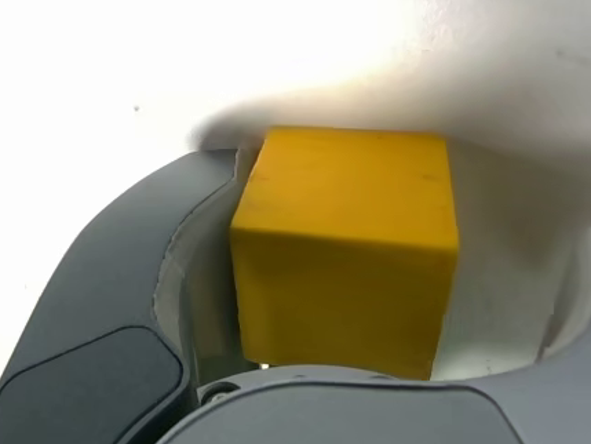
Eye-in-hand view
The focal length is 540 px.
depth of point (x=101, y=123) relative to point (x=79, y=432), how much more -> Roughly 7.5 cm farther from the camera.
Is it the case that point (x=466, y=219) is closer to the camera than point (x=500, y=17)? (yes/no) -> no
what's the real distance point (x=466, y=219) to point (x=79, y=432) -> I get 10.5 cm.
Check whether the distance from the camera to point (x=95, y=301) is below 5 cm. (yes/no) -> no
From this vantage point, how far off is point (x=307, y=130)? -> I'd say 12.8 cm.
How much distance separates the camera from point (x=426, y=210)? -> Point (x=426, y=210) sits about 10.4 cm away.
Estimate how far point (x=95, y=301) lies from point (x=500, y=17) in the physical scene. -> 9.2 cm
How far are point (x=101, y=123) and point (x=426, y=210) from each other? -> I get 8.6 cm.
